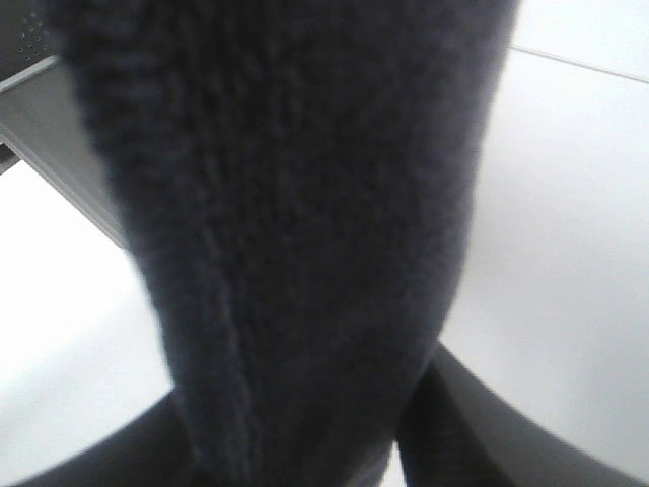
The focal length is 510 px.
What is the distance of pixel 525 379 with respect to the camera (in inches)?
12.35

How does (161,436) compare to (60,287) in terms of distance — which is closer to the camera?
(161,436)

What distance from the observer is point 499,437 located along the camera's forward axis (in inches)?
2.84

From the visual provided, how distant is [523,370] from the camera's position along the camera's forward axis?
0.317 meters

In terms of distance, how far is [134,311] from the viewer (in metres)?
0.427

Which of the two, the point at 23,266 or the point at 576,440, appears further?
the point at 23,266

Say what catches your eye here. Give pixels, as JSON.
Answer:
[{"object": "towel", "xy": [304, 203]}]

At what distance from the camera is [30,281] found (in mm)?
483

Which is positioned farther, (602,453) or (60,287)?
(60,287)

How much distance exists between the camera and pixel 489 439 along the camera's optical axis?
71 millimetres

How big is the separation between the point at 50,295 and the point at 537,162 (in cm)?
44.0

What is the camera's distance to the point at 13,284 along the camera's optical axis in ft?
1.595

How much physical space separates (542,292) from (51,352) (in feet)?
1.267

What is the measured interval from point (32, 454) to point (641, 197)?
0.479 metres

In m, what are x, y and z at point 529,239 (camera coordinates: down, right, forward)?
(0.010, 0.150, 0.373)

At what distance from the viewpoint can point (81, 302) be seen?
449 millimetres

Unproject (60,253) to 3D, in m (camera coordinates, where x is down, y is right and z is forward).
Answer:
(0.026, -0.256, 0.496)
